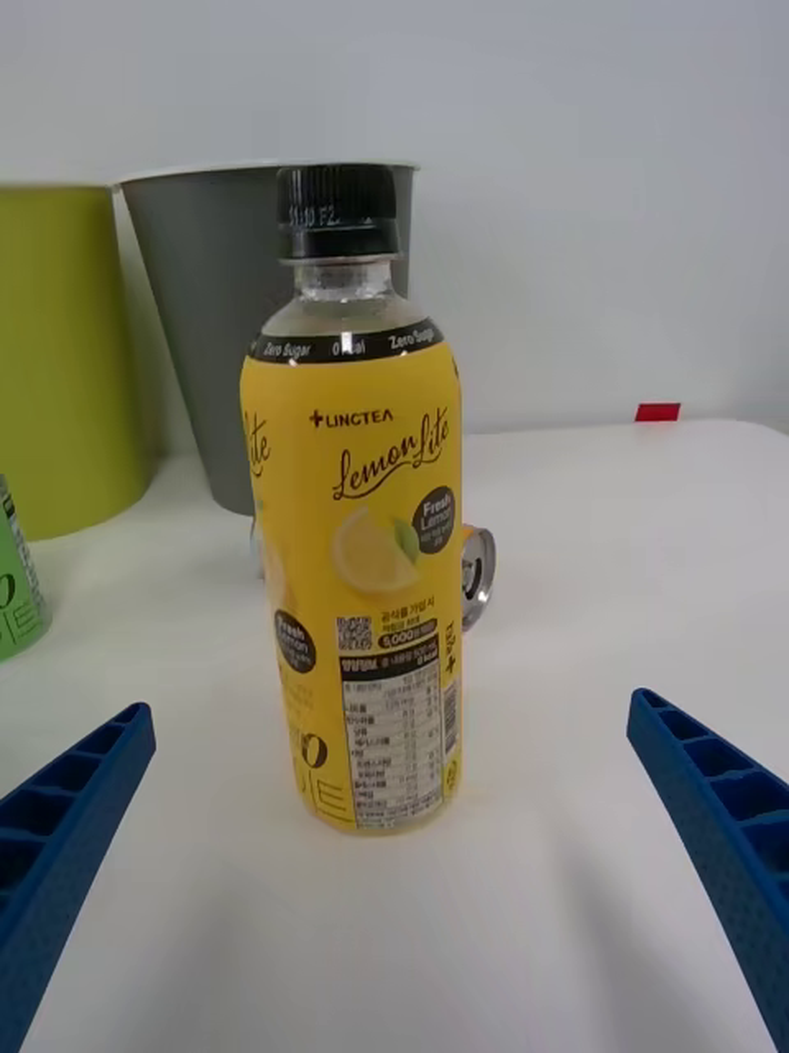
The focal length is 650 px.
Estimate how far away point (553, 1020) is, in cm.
17.2
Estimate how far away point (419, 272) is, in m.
0.559
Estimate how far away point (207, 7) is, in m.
0.455
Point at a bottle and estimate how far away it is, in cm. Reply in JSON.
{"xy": [352, 422], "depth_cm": 15.8}
